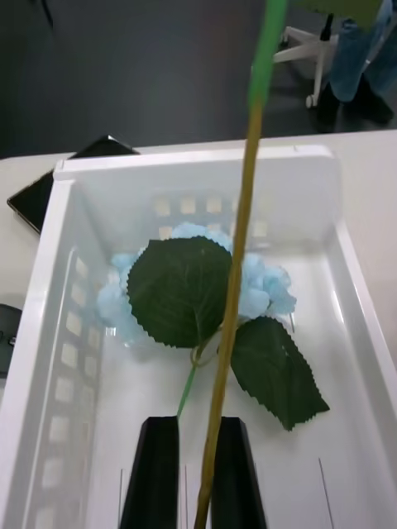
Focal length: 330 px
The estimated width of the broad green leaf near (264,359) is 9.1 cm.
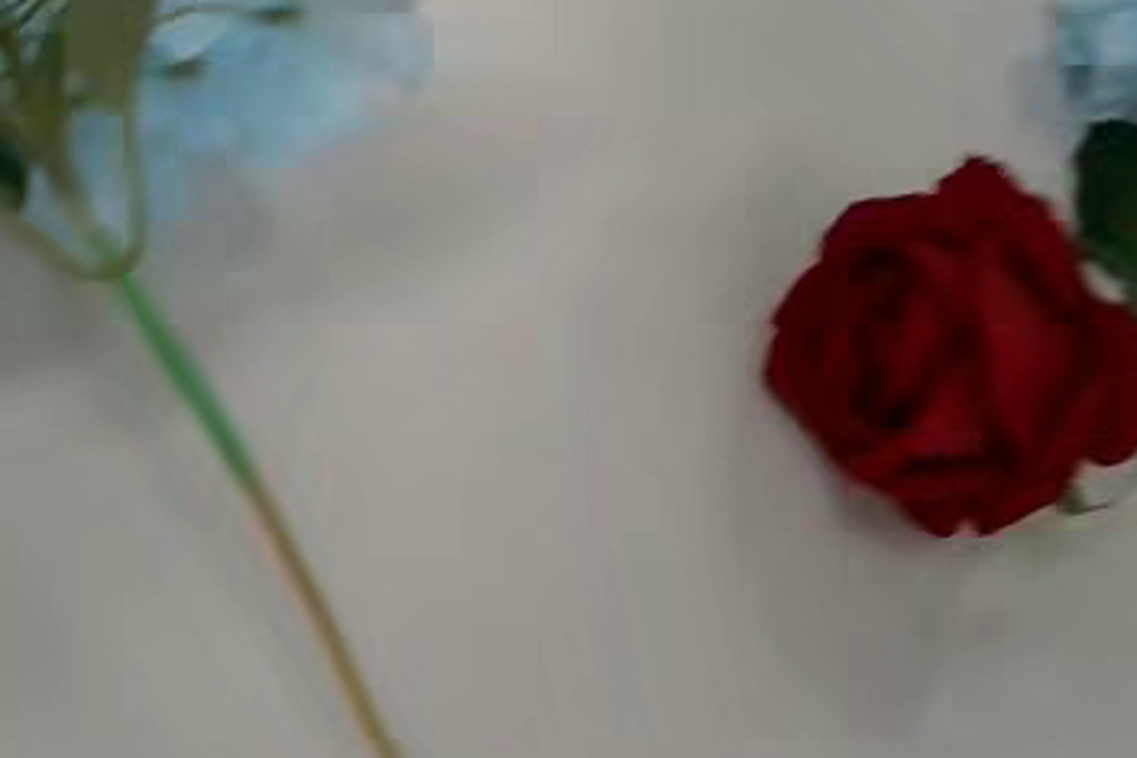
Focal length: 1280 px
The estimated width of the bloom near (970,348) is 7.4 cm.
